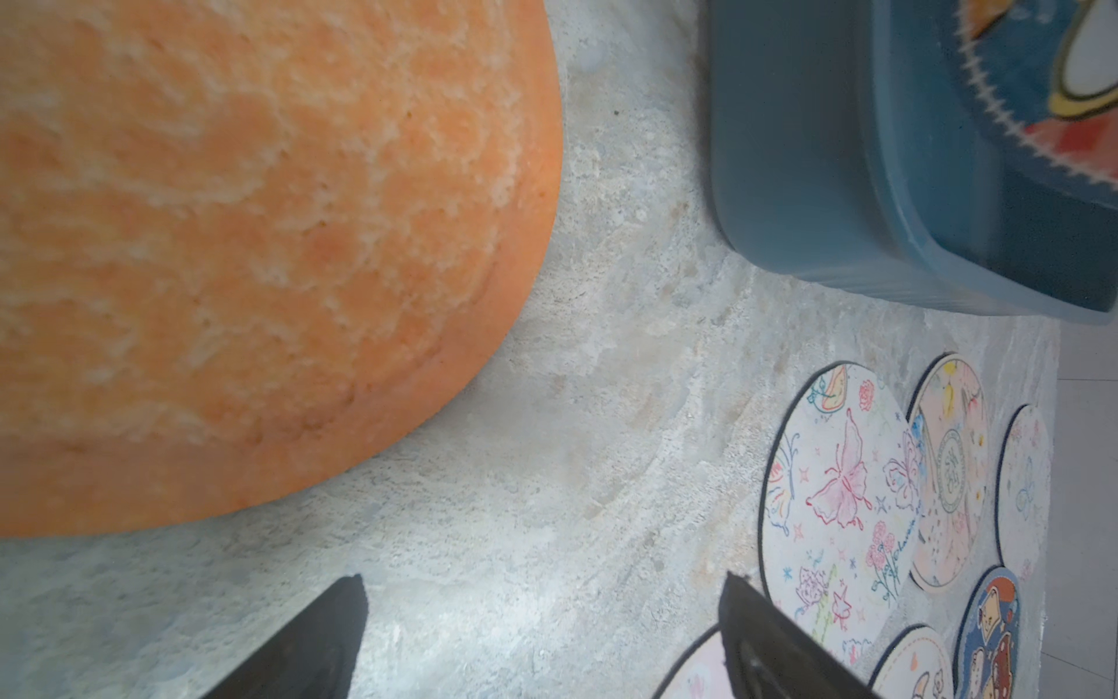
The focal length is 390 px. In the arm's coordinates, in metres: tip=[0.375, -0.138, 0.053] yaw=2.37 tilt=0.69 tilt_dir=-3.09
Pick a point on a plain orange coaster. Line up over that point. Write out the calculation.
Plain orange coaster: pixel (243, 243)
Where the gripper would land: (490, 523)
Offset right in the picture ~ -0.065 m
Offset up in the picture ~ 0.077 m
Picture right, in the arm's axes = (cos(yaw), sin(yaw)) = (cos(2.37), sin(2.37)) = (-0.717, 0.697)
Picture up, in the arm's axes = (-sin(yaw), cos(yaw)) = (-0.697, -0.717)
Move = offset right * picture right + offset up * picture up = -0.065 * (-0.717, 0.697) + 0.077 * (-0.697, -0.717) = (-0.007, -0.101) m
Goal = tip + move = (0.375, -0.138) + (-0.007, -0.101) = (0.368, -0.239) m
Distance to move = sqrt((-0.007)**2 + (-0.101)**2) = 0.101 m
Lined up to begin with (within 0.02 m)? 0.101 >= 0.02, so no
